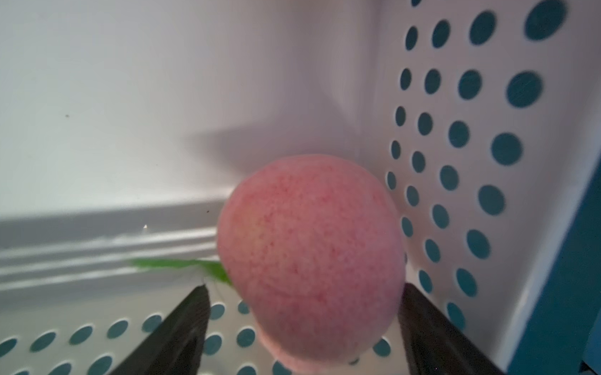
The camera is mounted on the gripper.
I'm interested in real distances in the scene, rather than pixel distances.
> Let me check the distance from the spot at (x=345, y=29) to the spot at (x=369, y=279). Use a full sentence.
The distance separating the spot at (x=345, y=29) and the spot at (x=369, y=279) is roughly 9.7 centimetres.
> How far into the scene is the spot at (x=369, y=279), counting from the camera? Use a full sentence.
The spot at (x=369, y=279) has a depth from the camera of 8.0 centimetres.
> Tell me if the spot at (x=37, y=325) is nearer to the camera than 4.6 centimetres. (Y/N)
N
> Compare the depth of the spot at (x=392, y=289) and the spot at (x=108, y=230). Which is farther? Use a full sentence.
Between the spot at (x=392, y=289) and the spot at (x=108, y=230), the object deeper in the scene is the spot at (x=108, y=230).
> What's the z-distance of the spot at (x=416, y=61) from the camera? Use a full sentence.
In camera coordinates, the spot at (x=416, y=61) has a depth of 9.0 centimetres.
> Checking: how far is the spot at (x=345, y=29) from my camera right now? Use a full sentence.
Measured from the camera, the spot at (x=345, y=29) is 10.3 centimetres away.
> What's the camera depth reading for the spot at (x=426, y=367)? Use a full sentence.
Measured from the camera, the spot at (x=426, y=367) is 8.7 centimetres away.
